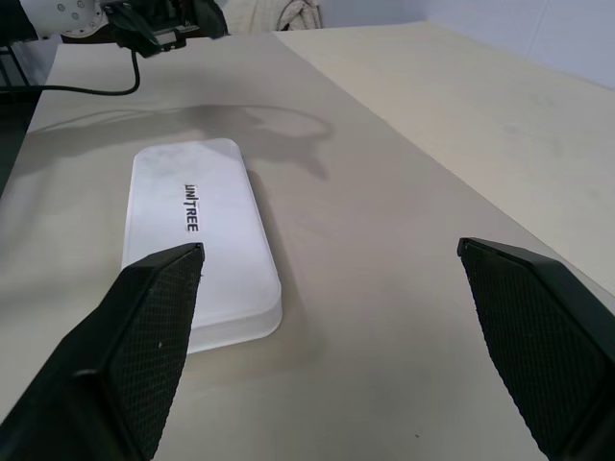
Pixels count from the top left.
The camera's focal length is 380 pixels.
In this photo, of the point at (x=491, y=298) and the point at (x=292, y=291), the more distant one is the point at (x=292, y=291).
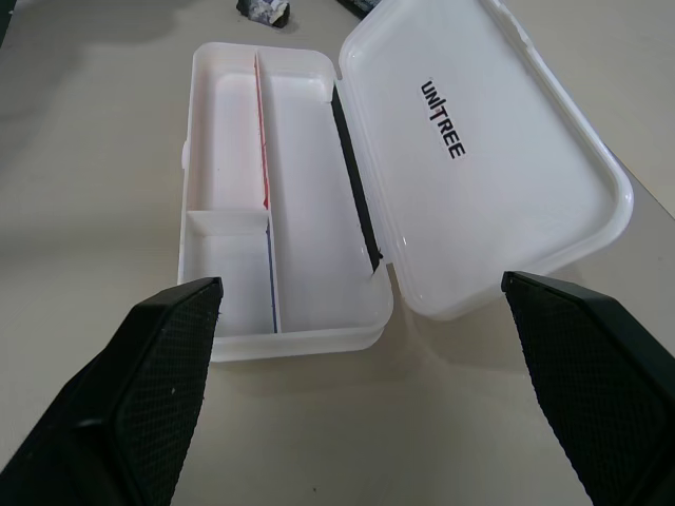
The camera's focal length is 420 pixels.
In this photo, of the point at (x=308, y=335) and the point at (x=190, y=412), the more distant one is the point at (x=308, y=335).
